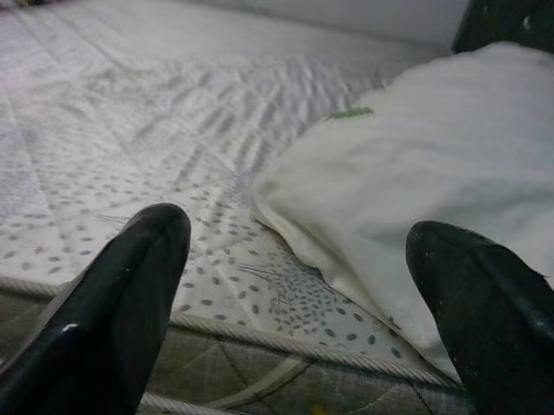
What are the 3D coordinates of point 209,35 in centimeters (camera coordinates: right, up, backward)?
(-18.7, 45.7, -93.4)

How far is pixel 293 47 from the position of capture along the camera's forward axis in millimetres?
952

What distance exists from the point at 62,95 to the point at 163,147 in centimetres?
21.7

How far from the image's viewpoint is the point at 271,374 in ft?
0.825

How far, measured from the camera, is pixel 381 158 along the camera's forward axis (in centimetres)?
27.7

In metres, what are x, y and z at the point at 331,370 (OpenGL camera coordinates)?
(0.037, -0.117, -0.250)

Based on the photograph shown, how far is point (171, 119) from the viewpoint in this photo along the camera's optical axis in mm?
510

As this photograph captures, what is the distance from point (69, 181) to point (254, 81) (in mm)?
433

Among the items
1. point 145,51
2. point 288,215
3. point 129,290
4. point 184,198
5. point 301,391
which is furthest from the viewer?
point 145,51

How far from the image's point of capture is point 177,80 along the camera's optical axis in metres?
0.636

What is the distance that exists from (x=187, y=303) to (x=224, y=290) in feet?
0.101

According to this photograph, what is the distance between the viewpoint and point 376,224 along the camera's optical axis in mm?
260

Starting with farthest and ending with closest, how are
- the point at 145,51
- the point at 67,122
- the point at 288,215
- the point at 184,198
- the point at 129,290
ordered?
the point at 145,51 → the point at 67,122 → the point at 184,198 → the point at 288,215 → the point at 129,290

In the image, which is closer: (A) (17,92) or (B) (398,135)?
(B) (398,135)

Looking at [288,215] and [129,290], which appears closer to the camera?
[129,290]

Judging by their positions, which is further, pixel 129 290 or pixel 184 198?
pixel 184 198

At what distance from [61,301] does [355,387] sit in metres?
0.239

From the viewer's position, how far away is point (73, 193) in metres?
0.348

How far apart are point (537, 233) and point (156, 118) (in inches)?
18.48

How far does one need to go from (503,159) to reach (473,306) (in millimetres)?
219

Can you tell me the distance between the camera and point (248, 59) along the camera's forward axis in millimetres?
811

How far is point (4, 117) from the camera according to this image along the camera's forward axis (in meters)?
0.450

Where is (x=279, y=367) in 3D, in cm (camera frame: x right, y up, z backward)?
(-0.1, -11.6, -25.1)
